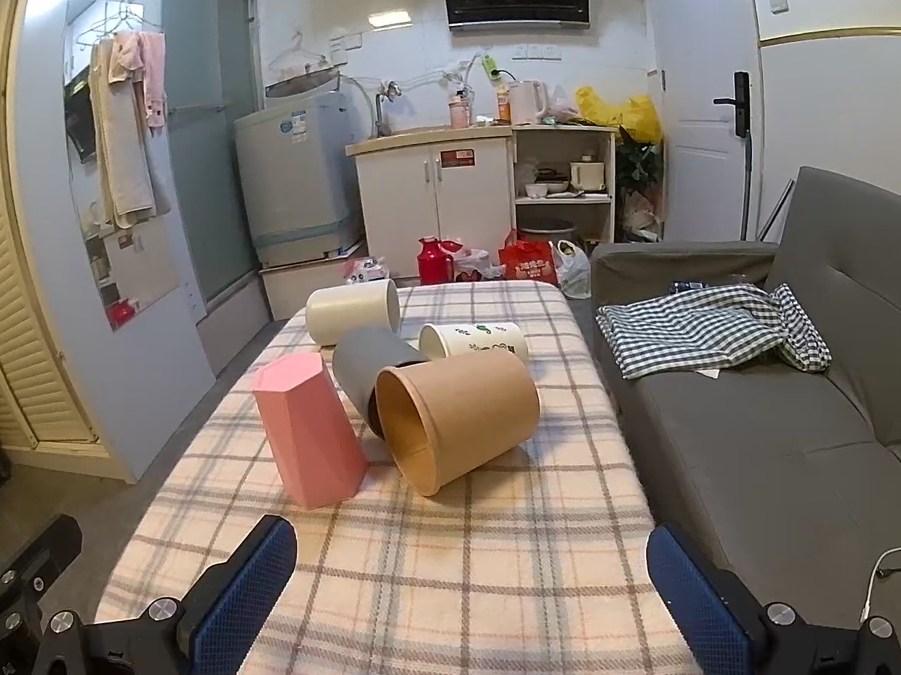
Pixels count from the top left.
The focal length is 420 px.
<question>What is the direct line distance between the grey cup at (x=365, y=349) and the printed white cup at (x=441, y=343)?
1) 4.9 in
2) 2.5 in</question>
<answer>2</answer>
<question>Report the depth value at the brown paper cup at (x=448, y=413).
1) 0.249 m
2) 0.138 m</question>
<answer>1</answer>
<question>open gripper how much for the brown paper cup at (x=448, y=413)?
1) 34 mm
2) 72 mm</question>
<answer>2</answer>
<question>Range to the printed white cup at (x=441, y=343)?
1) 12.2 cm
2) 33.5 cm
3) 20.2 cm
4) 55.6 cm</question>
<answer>2</answer>
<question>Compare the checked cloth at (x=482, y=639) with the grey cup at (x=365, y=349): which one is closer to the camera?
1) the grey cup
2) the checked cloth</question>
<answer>2</answer>
